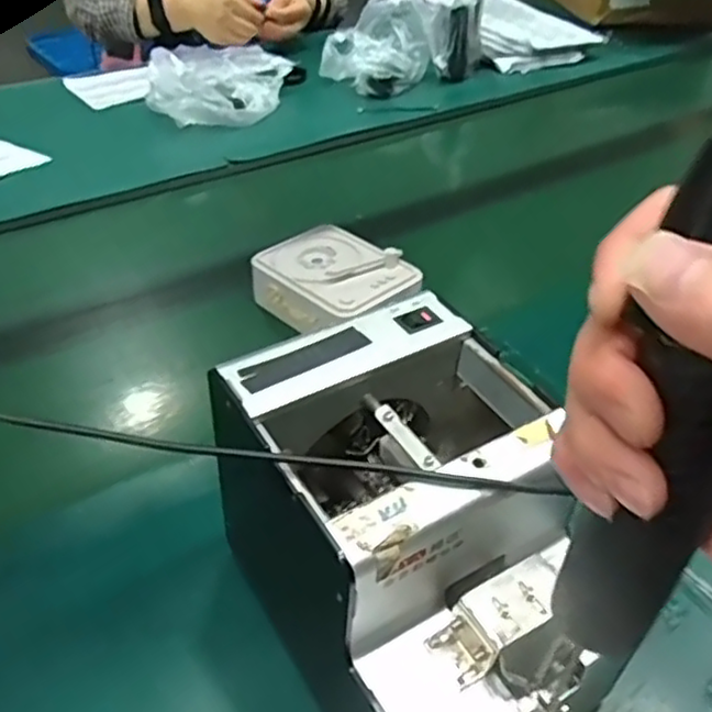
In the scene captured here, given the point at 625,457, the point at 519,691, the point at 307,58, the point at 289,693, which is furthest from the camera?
the point at 307,58

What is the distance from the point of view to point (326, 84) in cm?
107.3

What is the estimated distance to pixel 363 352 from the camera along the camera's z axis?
13.62 inches

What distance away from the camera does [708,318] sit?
0.153 meters

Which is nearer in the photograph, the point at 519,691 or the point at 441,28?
the point at 519,691

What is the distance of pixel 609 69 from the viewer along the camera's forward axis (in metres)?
1.148

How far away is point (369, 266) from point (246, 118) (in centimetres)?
43.1

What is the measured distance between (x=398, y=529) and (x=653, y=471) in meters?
0.107

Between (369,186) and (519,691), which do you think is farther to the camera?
(369,186)

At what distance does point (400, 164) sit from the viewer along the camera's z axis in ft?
3.850

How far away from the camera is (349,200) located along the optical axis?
1.200 meters

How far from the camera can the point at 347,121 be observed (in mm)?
997

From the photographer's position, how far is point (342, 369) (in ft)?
1.114

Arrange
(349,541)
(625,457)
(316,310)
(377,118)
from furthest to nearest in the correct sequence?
(377,118), (316,310), (349,541), (625,457)

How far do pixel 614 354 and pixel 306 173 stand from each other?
1.040 m

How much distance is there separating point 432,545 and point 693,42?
1.294 m

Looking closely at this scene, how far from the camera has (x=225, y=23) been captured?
44.36 inches

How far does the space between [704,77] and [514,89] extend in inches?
17.12

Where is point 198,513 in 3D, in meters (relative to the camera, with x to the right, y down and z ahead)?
(-0.090, 0.090, 0.421)

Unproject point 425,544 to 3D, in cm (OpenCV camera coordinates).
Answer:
(2.6, 7.1, 28.0)

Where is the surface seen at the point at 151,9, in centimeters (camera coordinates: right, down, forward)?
(-31.3, -53.0, 112.6)

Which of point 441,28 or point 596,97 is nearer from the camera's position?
point 441,28

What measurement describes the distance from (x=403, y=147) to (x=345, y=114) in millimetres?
173
